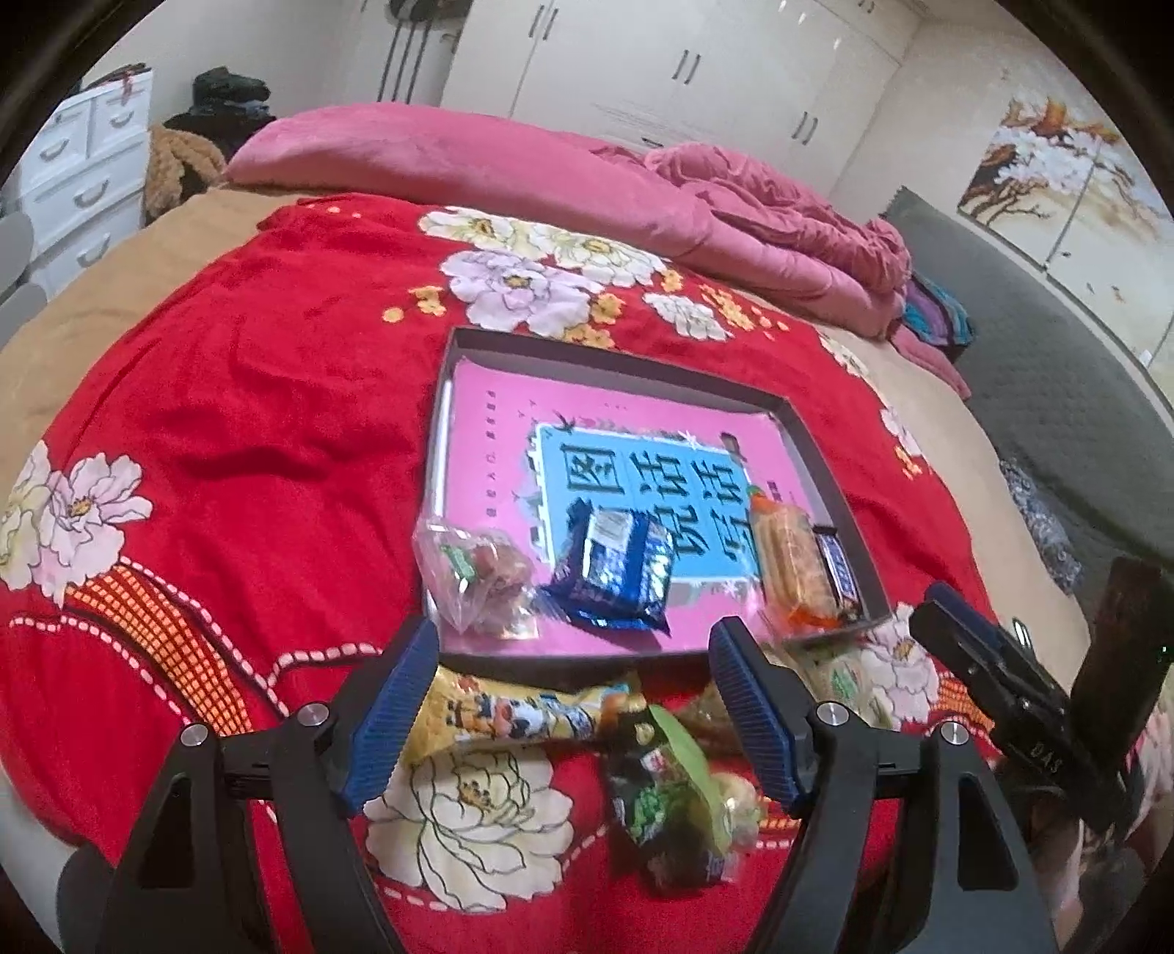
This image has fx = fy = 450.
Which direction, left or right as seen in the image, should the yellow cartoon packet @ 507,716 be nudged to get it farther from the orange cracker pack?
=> left
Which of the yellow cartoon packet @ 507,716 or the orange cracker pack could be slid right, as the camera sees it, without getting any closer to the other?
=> the orange cracker pack
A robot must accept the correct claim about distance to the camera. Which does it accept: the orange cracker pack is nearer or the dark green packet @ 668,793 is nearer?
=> the dark green packet is nearer
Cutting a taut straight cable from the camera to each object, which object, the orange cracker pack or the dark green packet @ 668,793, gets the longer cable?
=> the orange cracker pack
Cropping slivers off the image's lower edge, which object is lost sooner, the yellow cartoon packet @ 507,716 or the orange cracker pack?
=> the yellow cartoon packet
